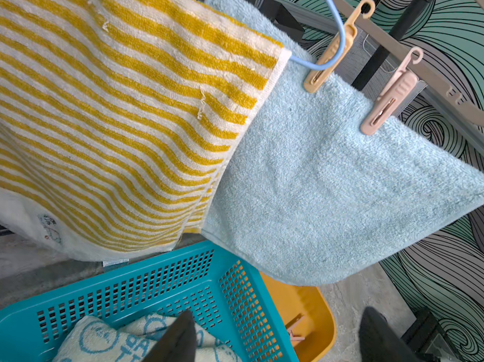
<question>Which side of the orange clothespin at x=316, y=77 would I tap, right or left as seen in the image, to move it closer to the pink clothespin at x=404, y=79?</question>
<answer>Left.</answer>
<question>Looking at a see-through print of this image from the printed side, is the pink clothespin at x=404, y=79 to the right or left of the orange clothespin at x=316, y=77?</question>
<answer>Right.</answer>
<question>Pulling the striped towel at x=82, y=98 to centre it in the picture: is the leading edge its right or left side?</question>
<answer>Right.</answer>
